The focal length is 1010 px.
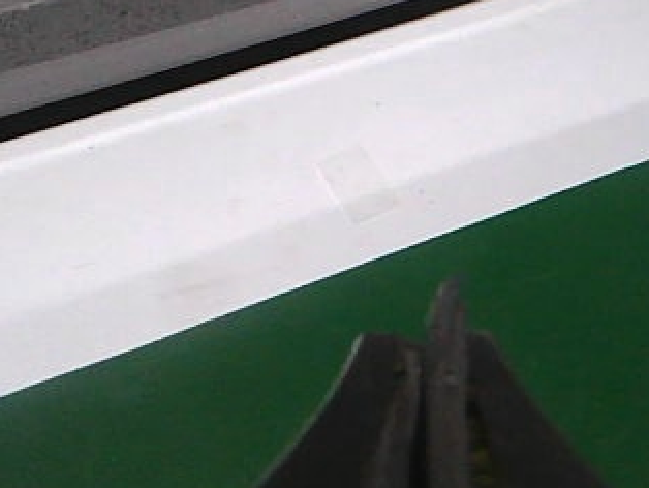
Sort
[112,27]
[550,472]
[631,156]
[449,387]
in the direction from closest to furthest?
1. [550,472]
2. [449,387]
3. [112,27]
4. [631,156]

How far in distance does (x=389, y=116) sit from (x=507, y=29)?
4.12 inches

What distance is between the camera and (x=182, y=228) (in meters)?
0.543

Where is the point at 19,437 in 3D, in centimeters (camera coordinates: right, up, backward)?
(-11.4, -7.2, -40.8)

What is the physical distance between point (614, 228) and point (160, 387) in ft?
0.691

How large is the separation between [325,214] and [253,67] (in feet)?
0.380

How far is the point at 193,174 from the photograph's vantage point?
0.561 meters

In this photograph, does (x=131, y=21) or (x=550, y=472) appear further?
(x=131, y=21)

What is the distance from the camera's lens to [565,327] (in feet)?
1.411

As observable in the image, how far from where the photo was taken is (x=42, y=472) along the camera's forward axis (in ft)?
1.314

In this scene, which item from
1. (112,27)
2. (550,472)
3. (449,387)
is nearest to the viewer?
(550,472)

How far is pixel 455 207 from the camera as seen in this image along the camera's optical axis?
55.0cm

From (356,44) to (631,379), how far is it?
286 millimetres

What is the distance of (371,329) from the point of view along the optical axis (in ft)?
1.410

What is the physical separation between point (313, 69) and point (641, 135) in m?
0.198

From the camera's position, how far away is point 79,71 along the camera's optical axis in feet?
1.835

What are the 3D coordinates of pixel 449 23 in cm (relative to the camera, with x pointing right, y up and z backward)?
(7.8, 13.8, -62.4)

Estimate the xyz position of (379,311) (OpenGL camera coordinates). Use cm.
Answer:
(2.3, -2.9, -43.5)

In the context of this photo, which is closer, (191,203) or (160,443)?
(160,443)

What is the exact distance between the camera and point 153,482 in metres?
0.399

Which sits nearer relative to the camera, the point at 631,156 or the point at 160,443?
the point at 160,443

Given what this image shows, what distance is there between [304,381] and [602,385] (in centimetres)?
12.3

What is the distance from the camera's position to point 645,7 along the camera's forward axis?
0.632m
